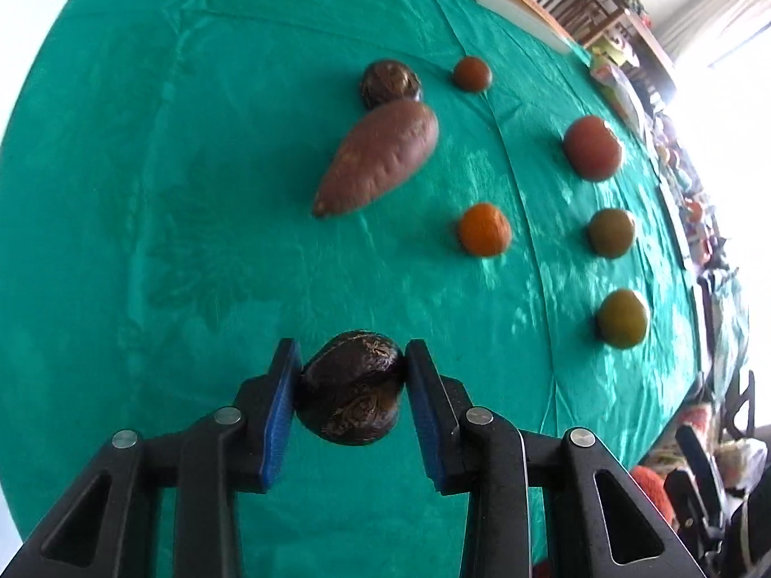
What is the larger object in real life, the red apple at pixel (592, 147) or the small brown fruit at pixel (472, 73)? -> The red apple.
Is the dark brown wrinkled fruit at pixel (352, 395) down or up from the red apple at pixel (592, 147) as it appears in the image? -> Down.
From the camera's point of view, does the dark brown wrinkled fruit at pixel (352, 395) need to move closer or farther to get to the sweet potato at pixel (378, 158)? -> Farther.
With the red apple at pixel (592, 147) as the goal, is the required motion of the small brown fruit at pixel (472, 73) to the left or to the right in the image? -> Right.
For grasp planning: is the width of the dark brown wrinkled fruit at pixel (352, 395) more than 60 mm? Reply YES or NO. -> NO.
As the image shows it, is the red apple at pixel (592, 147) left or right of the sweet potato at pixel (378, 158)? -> Right.
